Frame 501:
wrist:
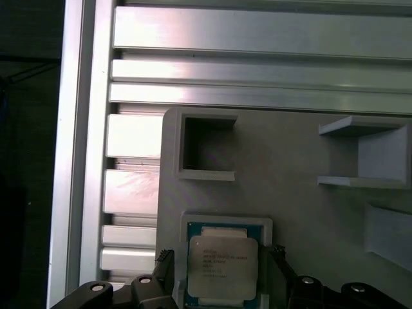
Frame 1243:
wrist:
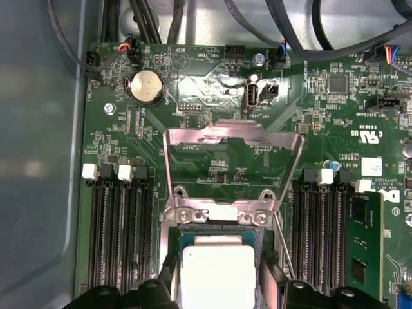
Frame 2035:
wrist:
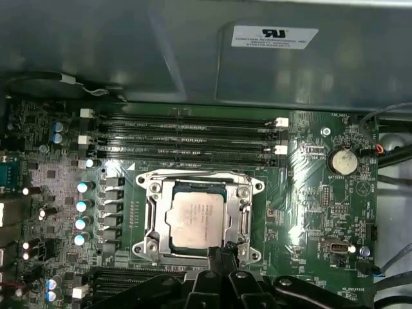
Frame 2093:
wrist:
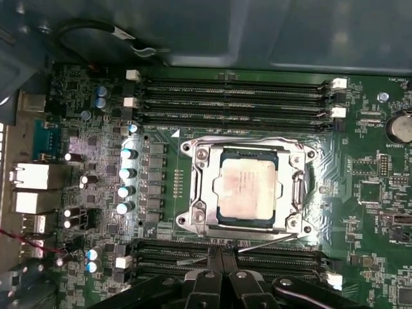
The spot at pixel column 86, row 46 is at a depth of 175 mm.
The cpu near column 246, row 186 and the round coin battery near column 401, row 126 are 123 mm apart.
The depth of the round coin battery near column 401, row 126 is 187 mm.
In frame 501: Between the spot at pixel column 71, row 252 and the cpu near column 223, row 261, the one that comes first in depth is the cpu near column 223, row 261.
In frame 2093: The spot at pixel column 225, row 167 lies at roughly 190 mm from the camera.
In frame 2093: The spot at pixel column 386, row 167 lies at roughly 192 mm from the camera.
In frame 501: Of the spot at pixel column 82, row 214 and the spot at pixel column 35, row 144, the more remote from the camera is the spot at pixel column 35, row 144.
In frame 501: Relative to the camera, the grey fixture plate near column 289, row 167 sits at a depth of 174 mm.
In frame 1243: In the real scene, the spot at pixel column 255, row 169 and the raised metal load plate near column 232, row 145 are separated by 22 mm, point to point.
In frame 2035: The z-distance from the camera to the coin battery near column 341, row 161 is 202 mm.
